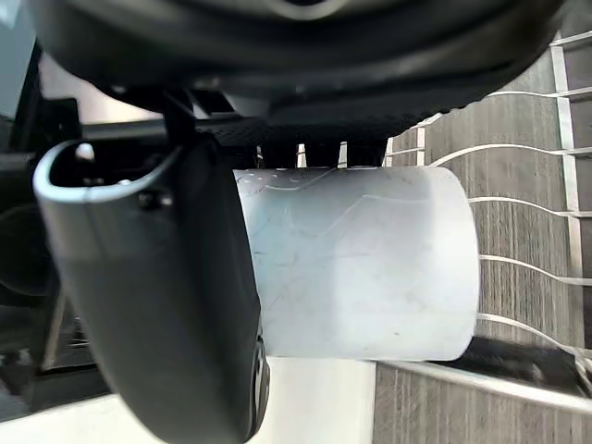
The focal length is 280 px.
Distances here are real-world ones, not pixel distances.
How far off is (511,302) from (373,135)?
59.0 cm

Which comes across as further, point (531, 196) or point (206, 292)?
point (531, 196)

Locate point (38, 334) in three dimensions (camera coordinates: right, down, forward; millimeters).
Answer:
(-162, 66, 170)

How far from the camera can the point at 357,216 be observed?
0.287 ft

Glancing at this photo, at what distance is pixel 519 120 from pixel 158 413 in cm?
73.9

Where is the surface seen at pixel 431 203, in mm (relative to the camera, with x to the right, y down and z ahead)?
(42, -8, 90)

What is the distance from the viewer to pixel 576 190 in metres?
0.50

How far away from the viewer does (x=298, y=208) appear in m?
0.09

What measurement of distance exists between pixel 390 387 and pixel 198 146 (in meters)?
0.70

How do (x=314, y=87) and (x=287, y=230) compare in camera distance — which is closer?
(x=314, y=87)

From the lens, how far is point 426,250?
0.09 m

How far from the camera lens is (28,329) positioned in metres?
0.17

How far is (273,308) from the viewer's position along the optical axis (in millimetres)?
82

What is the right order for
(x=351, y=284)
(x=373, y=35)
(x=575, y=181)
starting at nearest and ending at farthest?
(x=373, y=35)
(x=351, y=284)
(x=575, y=181)

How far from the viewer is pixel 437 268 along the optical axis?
8.4 centimetres

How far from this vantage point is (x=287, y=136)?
0.08 meters

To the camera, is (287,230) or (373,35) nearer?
(373,35)

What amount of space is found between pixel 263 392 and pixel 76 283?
6.1 cm

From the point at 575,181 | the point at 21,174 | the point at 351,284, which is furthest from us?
the point at 575,181

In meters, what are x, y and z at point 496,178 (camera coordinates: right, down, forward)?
(0.398, -0.097, 0.571)

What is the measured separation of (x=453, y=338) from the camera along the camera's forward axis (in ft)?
0.29

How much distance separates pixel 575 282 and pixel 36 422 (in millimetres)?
705
